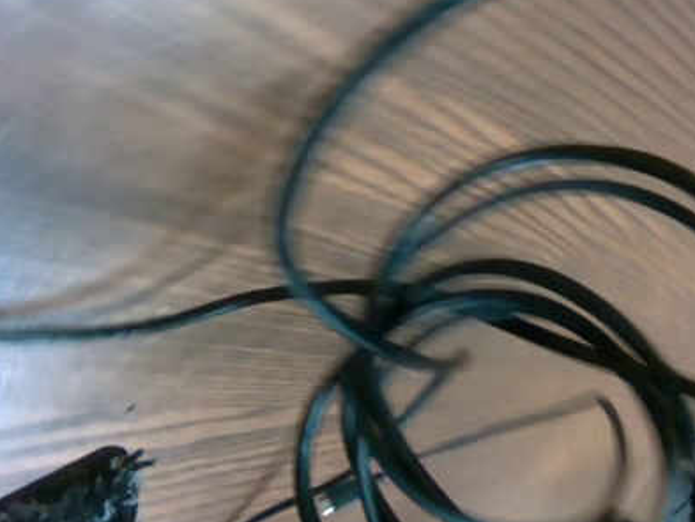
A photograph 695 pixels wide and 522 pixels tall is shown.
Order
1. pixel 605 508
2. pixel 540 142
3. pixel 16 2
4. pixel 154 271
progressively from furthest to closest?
1. pixel 605 508
2. pixel 540 142
3. pixel 154 271
4. pixel 16 2

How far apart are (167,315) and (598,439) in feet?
1.60

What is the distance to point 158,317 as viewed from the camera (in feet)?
0.74

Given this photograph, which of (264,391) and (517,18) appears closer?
(517,18)

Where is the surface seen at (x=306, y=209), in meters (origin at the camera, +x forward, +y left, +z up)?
(0.235, 0.015, 0.020)

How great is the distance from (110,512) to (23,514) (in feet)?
0.06

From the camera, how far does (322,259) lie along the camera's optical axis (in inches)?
9.92

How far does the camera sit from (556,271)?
35.7 cm

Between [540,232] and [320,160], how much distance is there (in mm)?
159

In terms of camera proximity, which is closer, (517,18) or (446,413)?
(517,18)

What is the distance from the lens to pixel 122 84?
0.591ft

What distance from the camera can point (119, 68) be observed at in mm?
178

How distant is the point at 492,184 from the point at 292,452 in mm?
173

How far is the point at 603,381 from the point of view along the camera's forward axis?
1.606 ft

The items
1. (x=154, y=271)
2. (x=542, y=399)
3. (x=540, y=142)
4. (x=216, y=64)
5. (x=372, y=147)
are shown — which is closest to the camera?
(x=216, y=64)

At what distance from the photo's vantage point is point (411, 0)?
214mm

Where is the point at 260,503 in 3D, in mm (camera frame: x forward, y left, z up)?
(312, 46, -130)

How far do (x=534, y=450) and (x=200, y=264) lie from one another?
37.1cm

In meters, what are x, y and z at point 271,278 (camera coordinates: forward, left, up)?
(0.243, 0.030, -0.007)

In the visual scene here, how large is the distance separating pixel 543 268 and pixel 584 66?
12.3 cm

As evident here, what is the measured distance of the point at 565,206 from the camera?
328 millimetres

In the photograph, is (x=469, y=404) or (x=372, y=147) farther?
(x=469, y=404)

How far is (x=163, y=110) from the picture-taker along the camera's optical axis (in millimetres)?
189
